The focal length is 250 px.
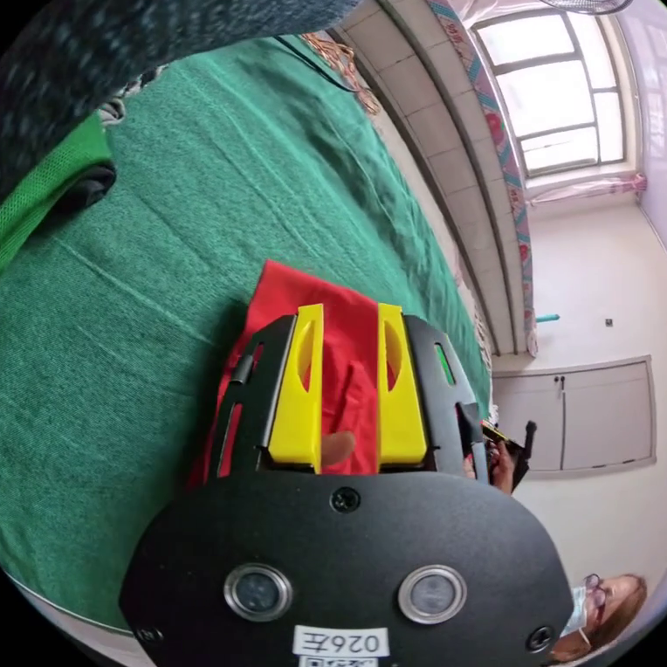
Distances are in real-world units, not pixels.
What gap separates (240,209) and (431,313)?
61.8 centimetres

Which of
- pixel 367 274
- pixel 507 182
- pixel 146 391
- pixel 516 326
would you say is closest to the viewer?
pixel 146 391

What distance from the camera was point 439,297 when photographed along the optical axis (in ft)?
2.451

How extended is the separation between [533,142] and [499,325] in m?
3.458

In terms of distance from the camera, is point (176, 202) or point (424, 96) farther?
point (424, 96)

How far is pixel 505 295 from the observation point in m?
2.245

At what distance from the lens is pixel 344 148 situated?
0.405 metres

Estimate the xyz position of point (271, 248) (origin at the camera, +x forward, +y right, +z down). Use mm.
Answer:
(293, -80, -106)

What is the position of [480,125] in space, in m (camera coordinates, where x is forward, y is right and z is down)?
(0.917, 0.822, -1.174)

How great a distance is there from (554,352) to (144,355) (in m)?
4.429

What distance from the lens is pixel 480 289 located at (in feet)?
7.589

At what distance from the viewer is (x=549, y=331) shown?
2.973 metres

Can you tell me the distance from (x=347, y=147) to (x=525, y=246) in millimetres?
1988

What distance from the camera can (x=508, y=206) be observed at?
1.328 metres

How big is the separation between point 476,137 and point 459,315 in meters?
1.123

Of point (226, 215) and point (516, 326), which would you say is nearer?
point (226, 215)

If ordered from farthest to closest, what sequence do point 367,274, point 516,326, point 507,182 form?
point 516,326, point 507,182, point 367,274

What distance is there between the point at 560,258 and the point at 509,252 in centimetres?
297.4

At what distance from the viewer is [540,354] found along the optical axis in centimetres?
297.5

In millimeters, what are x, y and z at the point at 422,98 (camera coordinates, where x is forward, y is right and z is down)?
(903, 471, -1288)

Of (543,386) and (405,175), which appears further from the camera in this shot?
(543,386)

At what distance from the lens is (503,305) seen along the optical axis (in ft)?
7.993

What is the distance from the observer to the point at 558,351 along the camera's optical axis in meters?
2.787
